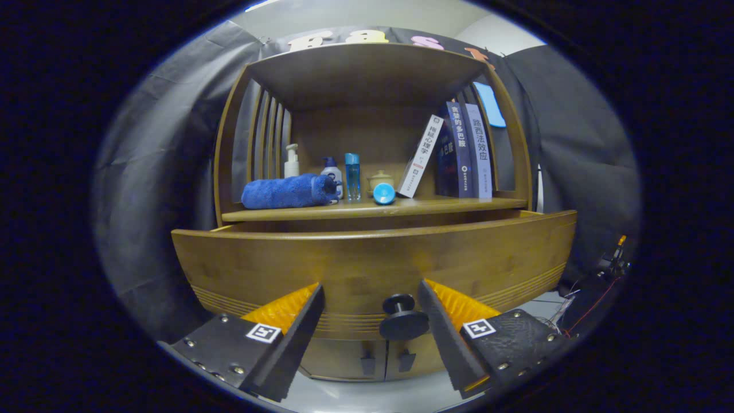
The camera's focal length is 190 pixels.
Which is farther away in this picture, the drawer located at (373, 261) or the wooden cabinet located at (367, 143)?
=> The wooden cabinet.
